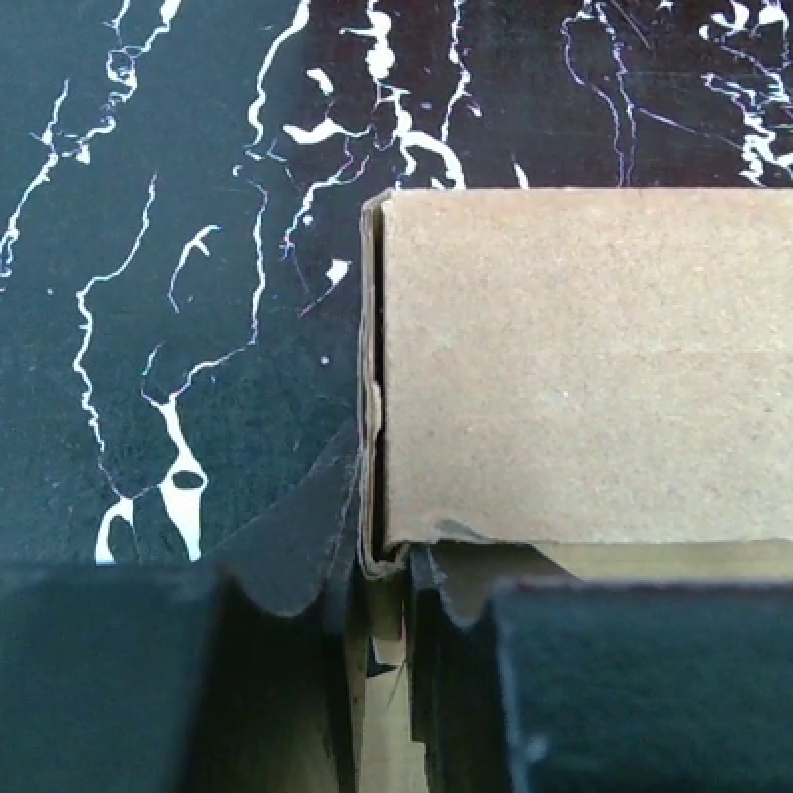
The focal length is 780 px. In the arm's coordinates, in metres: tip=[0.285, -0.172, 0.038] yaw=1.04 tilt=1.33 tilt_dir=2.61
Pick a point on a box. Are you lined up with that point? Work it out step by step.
Box: pixel (740, 385)
Where the gripper would land if lowered vertically: (385, 444)
Gap right in the picture ≈ 0.043 m
Gap up in the picture ≈ -0.012 m, ignoring height (the point only appears above the landing spot because of the viewpoint)
Picture right, in the arm's axes = (cos(yaw), sin(yaw)) = (cos(1.04), sin(1.04)) = (0.506, 0.862)
Picture up, in the arm's axes = (-sin(yaw), cos(yaw)) = (-0.862, 0.506)
Move = gap right × picture right + gap up × picture up = 0.043 × (0.506, 0.862) + (-0.012) × (-0.862, 0.506) = (0.032, 0.031) m
Goal = tip + move = (0.285, -0.172) + (0.032, 0.031) = (0.317, -0.141) m
Length of the move = √(0.032² + 0.031²) = 0.045 m
Lined up (within 0.02 m)? 0.045 ≥ 0.02, so no
